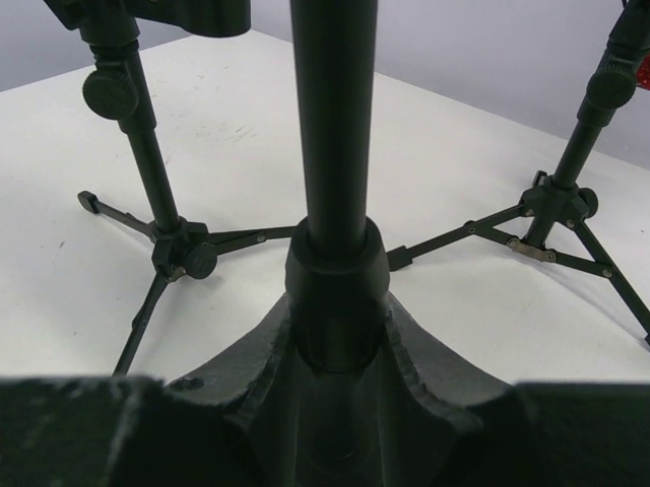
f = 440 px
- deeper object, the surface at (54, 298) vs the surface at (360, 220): surface at (54, 298)
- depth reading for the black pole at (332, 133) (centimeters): 7.1
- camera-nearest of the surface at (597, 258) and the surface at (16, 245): surface at (597, 258)
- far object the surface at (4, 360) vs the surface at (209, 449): surface at (4, 360)
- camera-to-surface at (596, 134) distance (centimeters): 24.5
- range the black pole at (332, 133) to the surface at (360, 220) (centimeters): 2.1
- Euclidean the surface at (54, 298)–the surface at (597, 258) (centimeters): 36.0
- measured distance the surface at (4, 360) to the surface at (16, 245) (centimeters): 10.5
